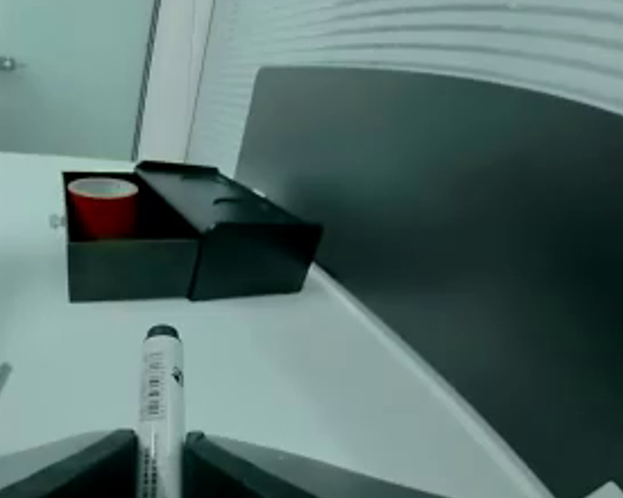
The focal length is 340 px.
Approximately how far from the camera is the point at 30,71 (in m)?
1.184

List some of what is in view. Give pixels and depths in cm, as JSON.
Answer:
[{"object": "marker", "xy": [157, 385], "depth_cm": 10.5}, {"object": "box", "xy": [200, 250], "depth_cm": 28.4}]

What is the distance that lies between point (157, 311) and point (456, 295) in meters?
0.253

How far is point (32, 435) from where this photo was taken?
125 mm

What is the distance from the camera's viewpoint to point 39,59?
1.185 meters

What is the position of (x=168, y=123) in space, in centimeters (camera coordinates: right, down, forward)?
(-71.3, -68.6, 164.8)

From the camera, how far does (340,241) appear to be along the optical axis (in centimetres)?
41.2

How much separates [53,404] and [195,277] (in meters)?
0.164

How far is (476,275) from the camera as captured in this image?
0.290 meters

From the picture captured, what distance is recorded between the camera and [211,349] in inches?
10.00

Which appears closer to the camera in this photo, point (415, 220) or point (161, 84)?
point (415, 220)

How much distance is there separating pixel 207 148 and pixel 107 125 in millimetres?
1081

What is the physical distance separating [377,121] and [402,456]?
0.306 metres

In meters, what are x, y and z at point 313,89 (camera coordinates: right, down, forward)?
(0.013, -0.209, 0.447)

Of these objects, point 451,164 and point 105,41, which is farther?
point 105,41

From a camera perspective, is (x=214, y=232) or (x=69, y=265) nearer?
(x=69, y=265)

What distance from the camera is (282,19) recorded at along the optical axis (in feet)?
1.869

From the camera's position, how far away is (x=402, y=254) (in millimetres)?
348
